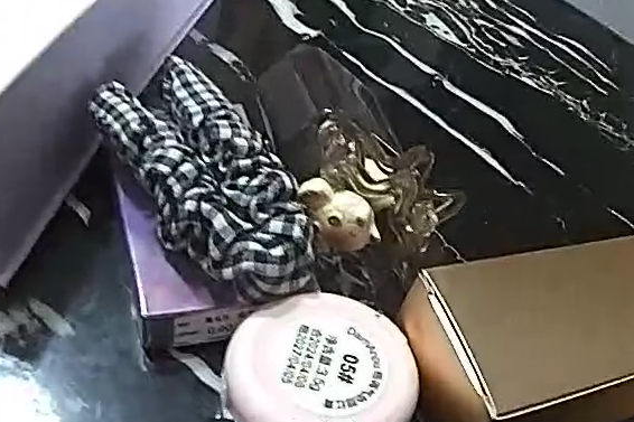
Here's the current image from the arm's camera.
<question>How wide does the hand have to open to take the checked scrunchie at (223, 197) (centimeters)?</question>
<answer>Maybe 3.4 centimeters.</answer>
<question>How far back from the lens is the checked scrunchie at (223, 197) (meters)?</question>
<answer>It's roughly 0.176 meters from the lens.</answer>
